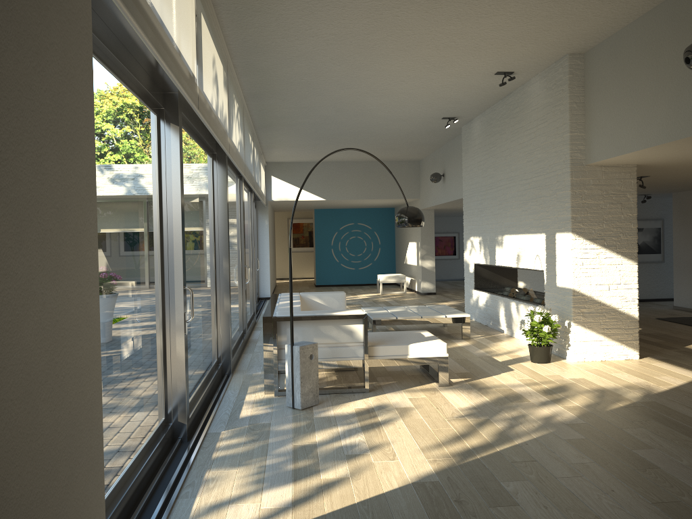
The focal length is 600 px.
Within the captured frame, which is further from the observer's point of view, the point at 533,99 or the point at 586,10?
the point at 533,99

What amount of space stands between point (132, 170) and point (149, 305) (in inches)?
31.2

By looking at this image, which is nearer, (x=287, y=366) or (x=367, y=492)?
(x=367, y=492)

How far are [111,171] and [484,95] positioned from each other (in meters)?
5.76

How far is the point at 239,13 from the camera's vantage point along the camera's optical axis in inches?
185

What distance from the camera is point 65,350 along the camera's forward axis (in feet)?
5.24

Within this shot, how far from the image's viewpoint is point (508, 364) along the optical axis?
5902mm

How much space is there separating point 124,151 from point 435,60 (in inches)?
154

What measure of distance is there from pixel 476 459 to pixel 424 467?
33cm

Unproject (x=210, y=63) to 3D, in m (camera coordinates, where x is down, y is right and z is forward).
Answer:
(-1.41, -1.01, 4.48)

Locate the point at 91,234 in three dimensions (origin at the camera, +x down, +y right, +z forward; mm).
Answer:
(-52, -774, 1822)

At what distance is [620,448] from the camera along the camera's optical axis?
3.50 metres

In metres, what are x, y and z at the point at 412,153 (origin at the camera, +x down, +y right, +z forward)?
(-2.03, 1.37, 12.34)

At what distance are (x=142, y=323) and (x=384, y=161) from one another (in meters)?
10.7

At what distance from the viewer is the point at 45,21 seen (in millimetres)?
1513

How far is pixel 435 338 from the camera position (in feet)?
17.3

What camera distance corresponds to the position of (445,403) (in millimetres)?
4551

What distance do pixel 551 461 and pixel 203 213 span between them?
3260 mm

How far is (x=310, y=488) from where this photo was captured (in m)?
3.01

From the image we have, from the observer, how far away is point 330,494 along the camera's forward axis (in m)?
2.94

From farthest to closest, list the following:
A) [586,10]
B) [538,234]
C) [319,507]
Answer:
[538,234] > [586,10] > [319,507]

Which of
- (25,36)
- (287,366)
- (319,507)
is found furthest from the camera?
(287,366)

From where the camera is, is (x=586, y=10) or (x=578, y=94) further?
(x=578, y=94)
